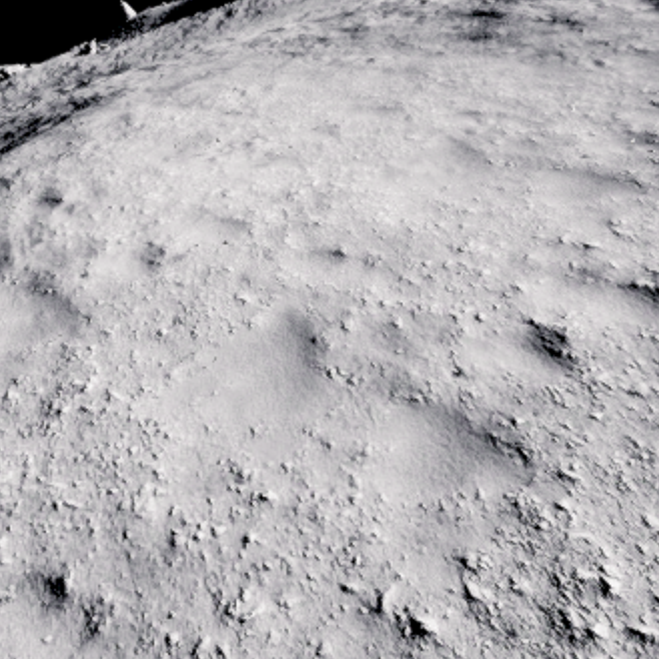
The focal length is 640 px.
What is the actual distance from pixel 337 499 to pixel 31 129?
51.6ft

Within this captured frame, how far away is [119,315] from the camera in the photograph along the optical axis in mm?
6312

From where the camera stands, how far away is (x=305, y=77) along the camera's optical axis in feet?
42.2

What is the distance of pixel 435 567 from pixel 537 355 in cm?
207

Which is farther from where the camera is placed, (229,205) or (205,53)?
(205,53)

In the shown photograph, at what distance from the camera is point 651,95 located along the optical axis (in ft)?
29.8

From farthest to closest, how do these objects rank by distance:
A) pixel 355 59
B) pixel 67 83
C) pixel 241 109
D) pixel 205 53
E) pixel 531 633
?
pixel 67 83, pixel 205 53, pixel 355 59, pixel 241 109, pixel 531 633

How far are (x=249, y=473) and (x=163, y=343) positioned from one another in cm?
187

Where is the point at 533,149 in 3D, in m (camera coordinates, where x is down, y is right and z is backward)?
(-2.18, 2.46, -8.28)

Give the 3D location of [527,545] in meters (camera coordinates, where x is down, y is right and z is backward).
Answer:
(1.32, 1.19, -3.94)

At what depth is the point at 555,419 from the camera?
4.69 m

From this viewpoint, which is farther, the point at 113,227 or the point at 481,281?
the point at 113,227

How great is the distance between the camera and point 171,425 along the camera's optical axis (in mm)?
5048

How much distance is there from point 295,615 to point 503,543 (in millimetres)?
1346

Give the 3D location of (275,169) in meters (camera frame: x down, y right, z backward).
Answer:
(-2.16, -0.77, -8.86)

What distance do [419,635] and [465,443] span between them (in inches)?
57.3

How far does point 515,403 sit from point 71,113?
14.9 m

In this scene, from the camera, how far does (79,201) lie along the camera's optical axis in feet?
27.7

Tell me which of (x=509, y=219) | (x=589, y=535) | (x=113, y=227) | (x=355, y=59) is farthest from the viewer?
(x=355, y=59)

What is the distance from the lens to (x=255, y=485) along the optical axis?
14.7 ft

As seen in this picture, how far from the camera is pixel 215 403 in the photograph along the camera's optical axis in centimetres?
519

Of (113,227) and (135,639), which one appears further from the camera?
(113,227)

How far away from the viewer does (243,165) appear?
29.8ft
